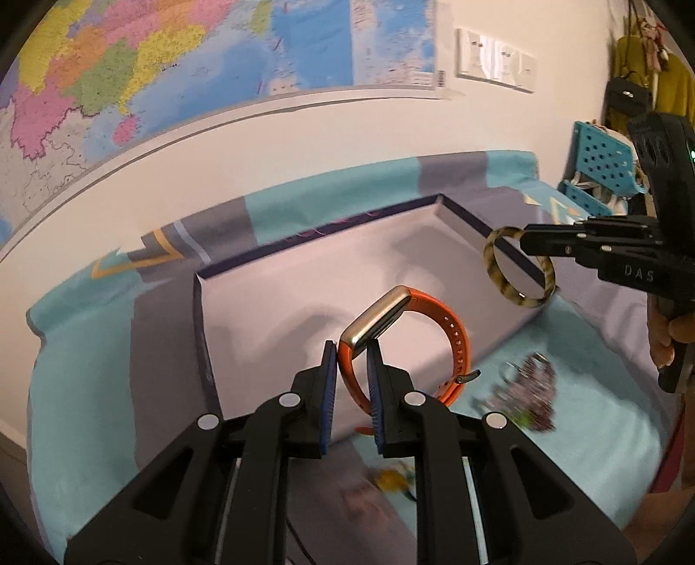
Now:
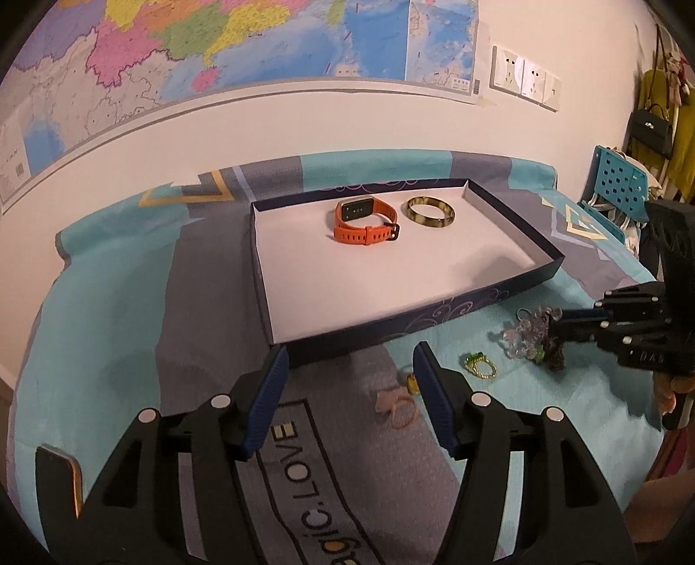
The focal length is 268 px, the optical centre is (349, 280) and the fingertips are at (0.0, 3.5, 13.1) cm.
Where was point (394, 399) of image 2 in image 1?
[366, 498]
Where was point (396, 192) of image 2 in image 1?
[357, 227]
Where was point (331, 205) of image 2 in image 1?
[282, 259]
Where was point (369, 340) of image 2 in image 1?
[337, 437]
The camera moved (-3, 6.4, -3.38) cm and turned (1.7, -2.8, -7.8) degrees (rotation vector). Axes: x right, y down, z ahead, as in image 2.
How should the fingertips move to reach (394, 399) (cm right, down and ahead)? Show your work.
Match in image 1: (366, 498)
Lens distortion: too large to triangulate
Depth by eye ≈ 15.4 cm
Right of the camera ≈ 2.8 cm
Down from the camera ≈ 7.5 cm
Offset = (right, down, depth) - fingertips = (2.8, 7.5, 15.4) - (0.0, 3.5, 13.1) = (2.8, 4.0, 2.3) cm
Between the fingers? no
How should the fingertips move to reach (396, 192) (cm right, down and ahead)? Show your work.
Match in image 1: (357, 227)
Lens distortion: too large to triangulate
Depth by eye ≈ 31.8 cm
Right of the camera ≈ 5.9 cm
Down from the camera ≈ -11.0 cm
Offset = (right, down, depth) - fingertips = (5.9, -11.0, 31.8) - (0.0, 3.5, 13.1) = (5.9, -14.5, 18.7) cm
Between the fingers? no
